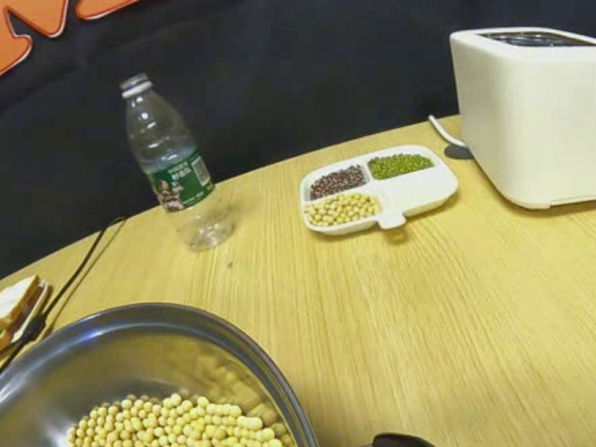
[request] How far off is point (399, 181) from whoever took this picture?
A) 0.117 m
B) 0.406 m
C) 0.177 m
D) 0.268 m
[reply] B) 0.406 m
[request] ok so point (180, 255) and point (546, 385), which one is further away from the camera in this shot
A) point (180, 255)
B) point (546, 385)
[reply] A) point (180, 255)
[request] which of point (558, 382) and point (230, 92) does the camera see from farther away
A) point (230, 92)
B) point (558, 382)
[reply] A) point (230, 92)
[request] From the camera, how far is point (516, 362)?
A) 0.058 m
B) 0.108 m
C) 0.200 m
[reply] C) 0.200 m
